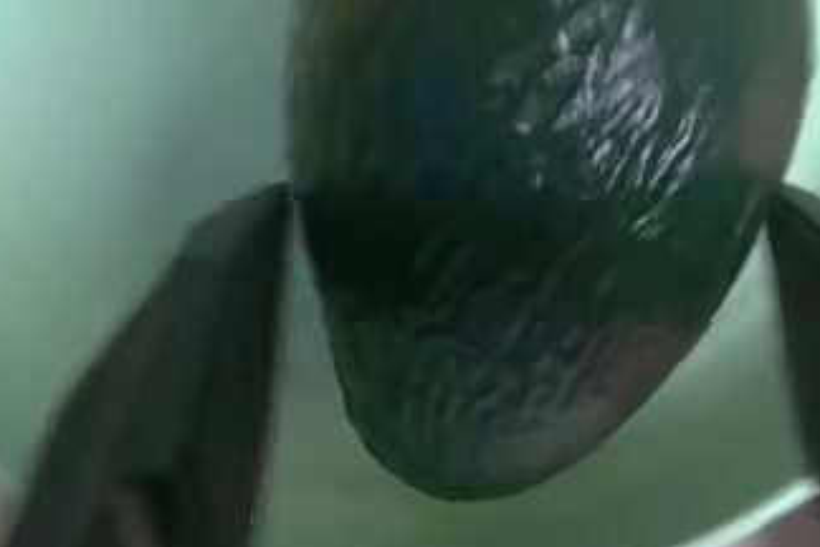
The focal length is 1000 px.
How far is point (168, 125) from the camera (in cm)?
16.3
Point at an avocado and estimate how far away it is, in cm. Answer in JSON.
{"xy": [532, 211], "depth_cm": 10.7}
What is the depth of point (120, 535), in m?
0.085
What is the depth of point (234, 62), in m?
0.163
